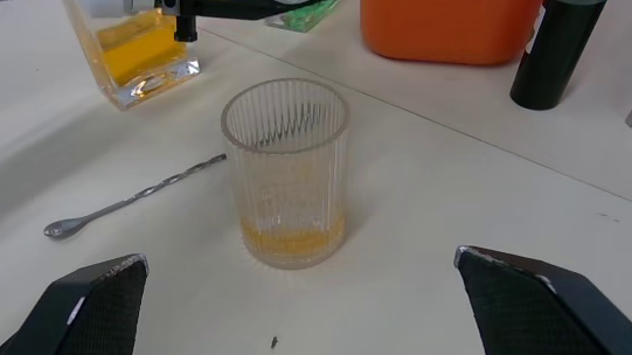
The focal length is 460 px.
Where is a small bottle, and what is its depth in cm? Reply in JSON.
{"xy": [576, 0], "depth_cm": 31.0}
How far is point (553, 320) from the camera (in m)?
0.070
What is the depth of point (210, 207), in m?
0.333
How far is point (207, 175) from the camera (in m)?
0.355
